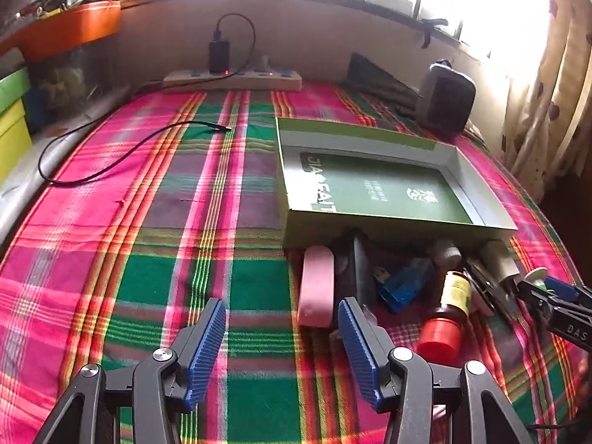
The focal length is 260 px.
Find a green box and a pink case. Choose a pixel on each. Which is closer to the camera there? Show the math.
Green box: at (404, 188), depth ≈ 24.9 cm
Pink case: at (315, 304), depth ≈ 13.3 cm
Depths: 13.3 < 24.9
Answer: pink case
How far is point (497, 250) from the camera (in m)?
0.18
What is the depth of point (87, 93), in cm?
34.3
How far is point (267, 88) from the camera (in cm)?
41.9
